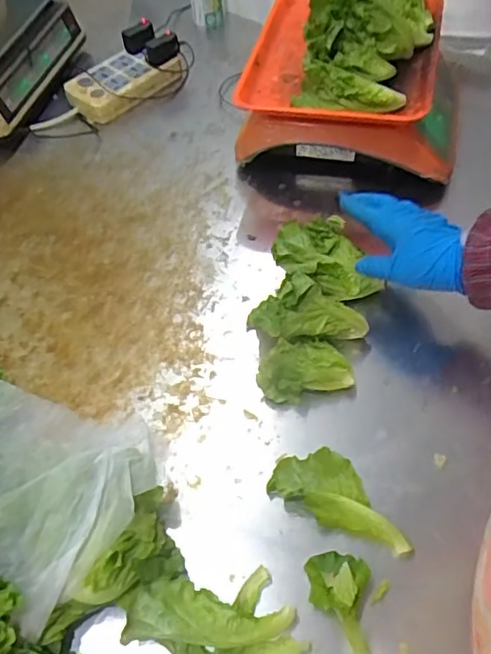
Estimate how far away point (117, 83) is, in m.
0.867
